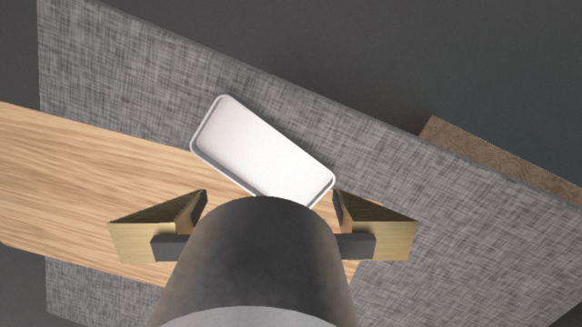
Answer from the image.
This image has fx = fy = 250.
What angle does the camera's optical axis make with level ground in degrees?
67
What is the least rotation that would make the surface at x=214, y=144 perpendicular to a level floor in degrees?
90
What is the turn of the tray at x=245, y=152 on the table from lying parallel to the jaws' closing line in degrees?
36
